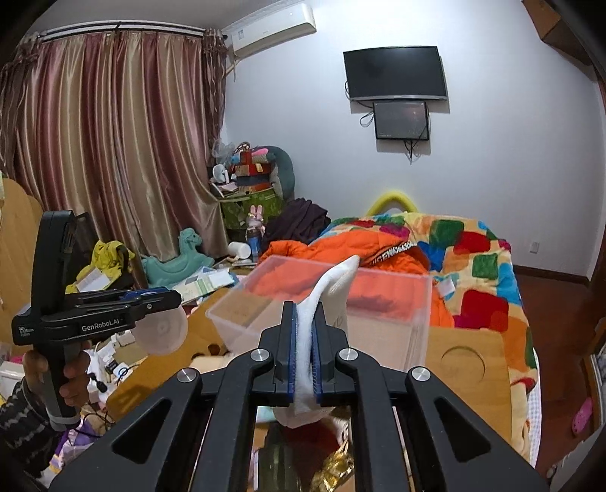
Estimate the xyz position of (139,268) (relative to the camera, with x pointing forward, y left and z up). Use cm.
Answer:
(144.8, 118.7, -12.4)

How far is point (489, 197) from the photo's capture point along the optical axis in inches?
50.31

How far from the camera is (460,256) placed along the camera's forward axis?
67.7 cm

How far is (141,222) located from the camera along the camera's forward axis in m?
1.52

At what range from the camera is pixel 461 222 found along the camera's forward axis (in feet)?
2.67

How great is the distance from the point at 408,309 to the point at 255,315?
0.23 metres

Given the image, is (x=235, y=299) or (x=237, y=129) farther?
(x=237, y=129)

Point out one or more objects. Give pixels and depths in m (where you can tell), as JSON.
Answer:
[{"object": "colourful quilt", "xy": [474, 257], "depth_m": 0.625}, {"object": "white cloth pouch", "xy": [333, 288]}, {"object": "box", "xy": [383, 303], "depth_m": 0.320}]

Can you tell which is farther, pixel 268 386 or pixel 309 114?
pixel 309 114

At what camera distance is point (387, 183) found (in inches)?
65.69

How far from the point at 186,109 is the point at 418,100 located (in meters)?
1.86

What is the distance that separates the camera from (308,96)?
1.64 m

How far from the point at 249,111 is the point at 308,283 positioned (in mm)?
2160

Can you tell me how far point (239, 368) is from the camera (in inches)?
2.82

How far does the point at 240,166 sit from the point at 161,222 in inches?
32.12

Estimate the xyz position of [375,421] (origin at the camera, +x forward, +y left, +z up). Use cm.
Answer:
(4.9, -2.1, -4.6)

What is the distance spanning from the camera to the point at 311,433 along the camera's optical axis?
0.18 metres

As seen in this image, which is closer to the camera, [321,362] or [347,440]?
[321,362]
